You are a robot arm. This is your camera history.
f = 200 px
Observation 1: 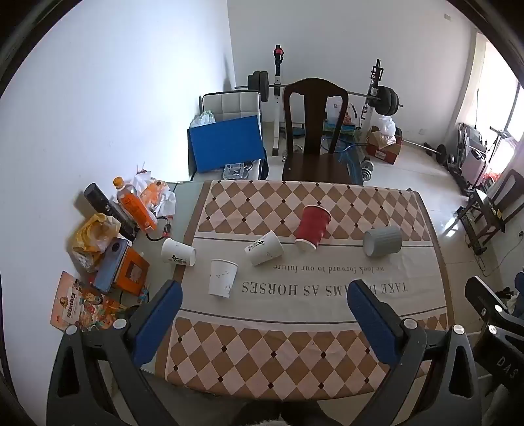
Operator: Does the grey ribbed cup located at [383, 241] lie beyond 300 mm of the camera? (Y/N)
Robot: Y
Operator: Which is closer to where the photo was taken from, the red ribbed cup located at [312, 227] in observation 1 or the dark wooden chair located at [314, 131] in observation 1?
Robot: The nearer one is the red ribbed cup.
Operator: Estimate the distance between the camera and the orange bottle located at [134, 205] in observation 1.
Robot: 519 mm.
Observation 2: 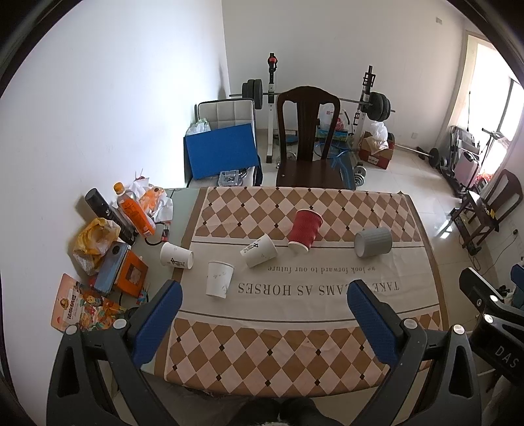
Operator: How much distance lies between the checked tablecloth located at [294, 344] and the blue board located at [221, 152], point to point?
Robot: About 1131 mm.
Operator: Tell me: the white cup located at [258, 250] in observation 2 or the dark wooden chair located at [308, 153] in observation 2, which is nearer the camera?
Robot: That's the white cup.
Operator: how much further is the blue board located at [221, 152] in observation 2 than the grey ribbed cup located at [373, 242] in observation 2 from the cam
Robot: The blue board located at [221, 152] in observation 2 is 690 mm farther back.
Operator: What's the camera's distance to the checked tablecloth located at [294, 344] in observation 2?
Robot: 439 mm, roughly.
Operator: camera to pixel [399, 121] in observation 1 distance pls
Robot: It's roughly 1958 mm from the lens.
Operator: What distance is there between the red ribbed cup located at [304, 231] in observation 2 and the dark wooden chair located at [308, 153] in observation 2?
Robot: About 976 mm, straight-line.
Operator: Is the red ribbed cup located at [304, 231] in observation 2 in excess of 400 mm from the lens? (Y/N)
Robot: Y
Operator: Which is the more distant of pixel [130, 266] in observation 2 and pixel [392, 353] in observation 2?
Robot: Pixel [130, 266] in observation 2 lies farther out.
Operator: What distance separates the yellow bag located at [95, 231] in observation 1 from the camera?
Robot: The yellow bag located at [95, 231] in observation 1 sits about 432 mm away.
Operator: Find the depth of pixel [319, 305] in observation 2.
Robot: Estimated at 498 mm.
